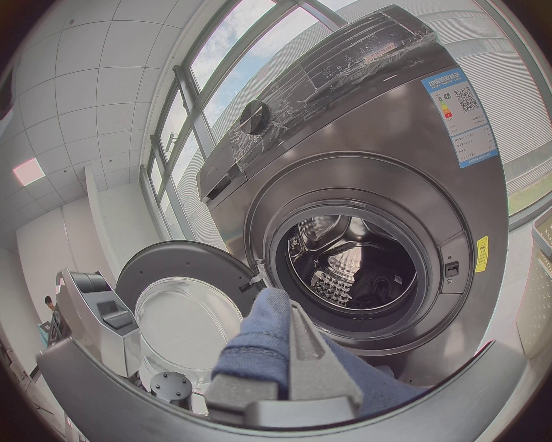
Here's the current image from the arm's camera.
(1) Please tell me whether point (309, 211) or point (168, 195) is farther from the camera.
Solution: point (168, 195)
(2) delta depth point (226, 173) vs point (274, 123), in inches? Digits only.
Solution: 3.9
(3) how far away is point (342, 194) from the camera in this shot
Measure in inches. Digits only.
Solution: 8.2
(4) Checking: how far is point (252, 185) from my camera right now, in inches? Digits only.
Solution: 11.5
